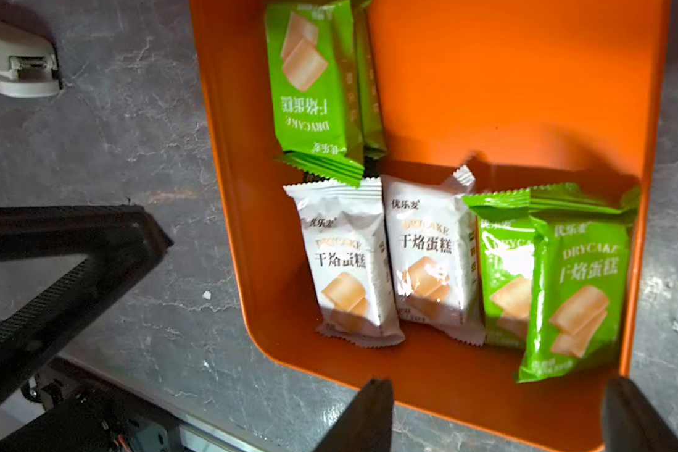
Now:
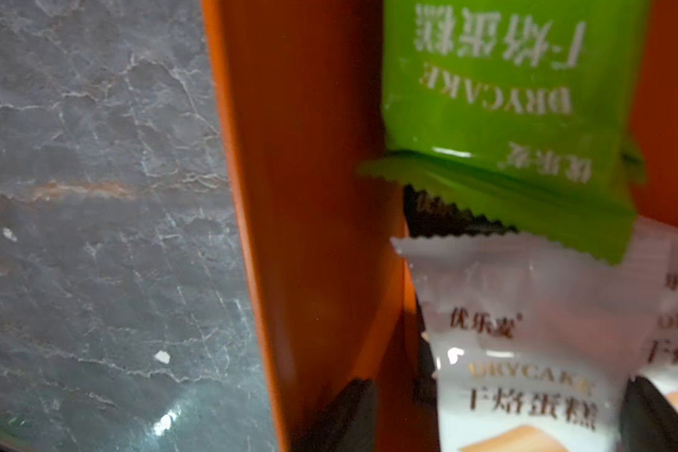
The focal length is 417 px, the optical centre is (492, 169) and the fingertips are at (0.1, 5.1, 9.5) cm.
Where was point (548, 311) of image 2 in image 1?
[344, 214]
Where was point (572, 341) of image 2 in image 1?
[354, 226]
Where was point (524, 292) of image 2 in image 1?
[335, 206]
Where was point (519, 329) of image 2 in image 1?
[334, 223]
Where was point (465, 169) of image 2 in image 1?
[305, 155]
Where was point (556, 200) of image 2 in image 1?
[335, 164]
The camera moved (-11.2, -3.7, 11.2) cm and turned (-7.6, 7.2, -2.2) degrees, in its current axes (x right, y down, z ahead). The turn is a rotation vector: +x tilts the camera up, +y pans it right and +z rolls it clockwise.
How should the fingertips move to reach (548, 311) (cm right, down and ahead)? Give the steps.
In image 1: (344, 214)
Lens distortion: small
Corrected for the turn = (344, 214) rotated by (7.6, -7.2, 2.2) degrees = (282, 152)
Parallax in x = 282 - 548 = -266 px
Pixels from centre = 282 - 492 = -210 px
Depth = (focal length * move right - pixels from centre * move ahead) / parallax = (417 * (-11.2) - (-210) * 11.2) / (-266) = (-4670.4 - (-2352)) / (-266) = -2318.4 / (-266) = 8.7 cm
Right of the camera: about 1.2 cm
Down from the camera: about 2.8 cm
From the fingertips = (right, down, depth) - fingertips = (1.2, 2.8, 8.7) - (0.1, 5.1, 9.5) = (1.1, -2.3, -0.8) cm
Would closing now pinch that exact spot? no
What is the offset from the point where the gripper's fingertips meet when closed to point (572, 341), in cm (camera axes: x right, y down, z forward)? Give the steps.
In image 1: (354, 226)
Lens distortion: small
Corrected for the turn = (354, 226) rotated by (7.6, -7.2, 2.2) degrees = (293, 165)
Parallax in x = 293 - 572 = -279 px
Pixels from centre = 293 - 492 = -199 px
Depth = (focal length * move right - pixels from centre * move ahead) / parallax = (417 * (-11.2) - (-199) * 11.2) / (-279) = (-4670.4 - (-2228.8)) / (-279) = -2441.6 / (-279) = 8.8 cm
Right of the camera: about 1.7 cm
Down from the camera: about 3.4 cm
From the fingertips = (right, down, depth) - fingertips = (1.7, 3.4, 8.8) - (0.1, 5.1, 9.5) = (1.6, -1.7, -0.7) cm
Would closing now pinch that exact spot? no
